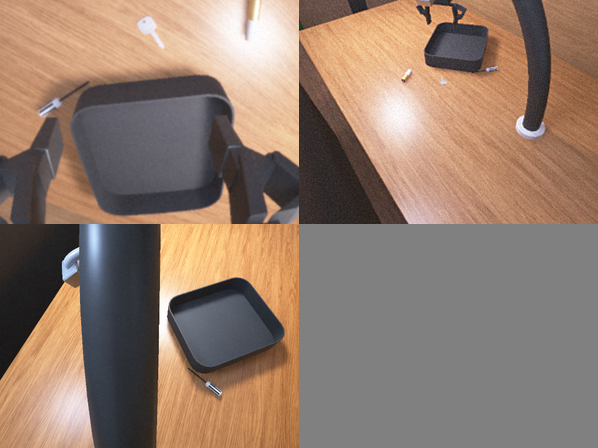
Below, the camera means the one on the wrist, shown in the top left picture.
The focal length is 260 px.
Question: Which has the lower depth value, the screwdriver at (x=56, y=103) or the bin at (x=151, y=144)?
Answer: the screwdriver

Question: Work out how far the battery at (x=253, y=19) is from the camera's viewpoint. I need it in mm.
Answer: 343 millimeters

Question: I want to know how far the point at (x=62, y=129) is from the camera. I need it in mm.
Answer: 468 millimeters

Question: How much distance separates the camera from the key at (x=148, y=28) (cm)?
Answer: 36.2 centimeters

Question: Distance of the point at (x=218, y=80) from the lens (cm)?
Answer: 42.0 centimeters

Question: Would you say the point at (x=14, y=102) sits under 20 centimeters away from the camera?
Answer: no

